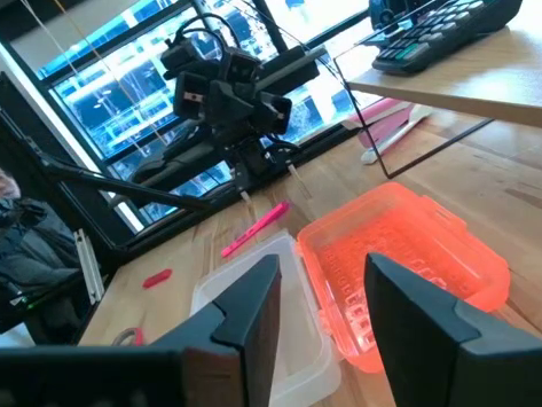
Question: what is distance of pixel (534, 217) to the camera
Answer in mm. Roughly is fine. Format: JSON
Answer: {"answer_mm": 308}

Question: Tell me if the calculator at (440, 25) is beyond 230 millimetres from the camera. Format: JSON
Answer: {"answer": true}

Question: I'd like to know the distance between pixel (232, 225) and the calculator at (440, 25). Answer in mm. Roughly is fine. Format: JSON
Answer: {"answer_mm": 468}

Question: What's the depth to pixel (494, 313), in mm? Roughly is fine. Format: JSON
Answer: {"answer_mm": 254}

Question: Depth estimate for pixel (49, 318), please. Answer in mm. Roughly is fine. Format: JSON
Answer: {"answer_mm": 821}

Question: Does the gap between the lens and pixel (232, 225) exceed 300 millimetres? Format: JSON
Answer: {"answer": true}

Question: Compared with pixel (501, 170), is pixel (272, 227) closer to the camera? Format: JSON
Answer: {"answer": false}

